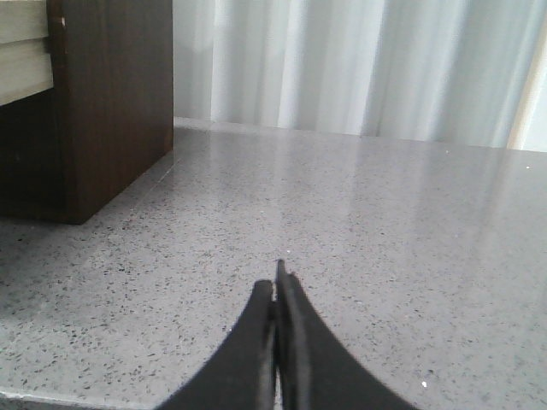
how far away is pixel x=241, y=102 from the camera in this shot 76.4 centimetres from the camera.
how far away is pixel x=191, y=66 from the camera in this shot 74.8 centimetres from the camera.
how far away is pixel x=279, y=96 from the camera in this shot 75.4 centimetres from the camera.
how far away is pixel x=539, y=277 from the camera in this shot 34.5 centimetres from the camera.
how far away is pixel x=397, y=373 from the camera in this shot 23.2 centimetres from the camera.
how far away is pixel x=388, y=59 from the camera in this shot 71.9 centimetres from the camera.
